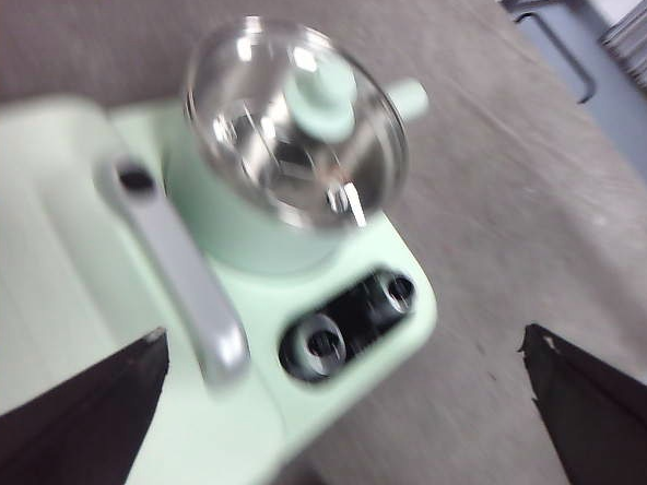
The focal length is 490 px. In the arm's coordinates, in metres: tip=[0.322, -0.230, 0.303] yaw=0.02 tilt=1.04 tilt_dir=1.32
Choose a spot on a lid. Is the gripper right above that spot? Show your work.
Lid: pixel (296, 127)
Going straight down, the gripper lands at: (206, 469)
Gap right in the picture ~ 0.012 m
Gap up in the picture ~ 0.184 m
Picture right, in the arm's axes = (cos(yaw), sin(yaw)) = (cos(0.02), sin(0.02)) = (1.000, 0.020)
Picture up, in the arm's axes = (-sin(yaw), cos(yaw)) = (-0.020, 1.000)
Move = gap right * picture right + gap up * picture up = 0.012 * (1.000, 0.020) + 0.184 * (-0.020, 1.000) = (0.008, 0.184) m
Goal = tip + move = (0.322, -0.230) + (0.008, 0.184) = (0.330, -0.046) m
Length of the move = sqrt(0.008**2 + 0.184**2) = 0.184 m
Lined up (within 0.02 m)? 0.184 >= 0.02, so no
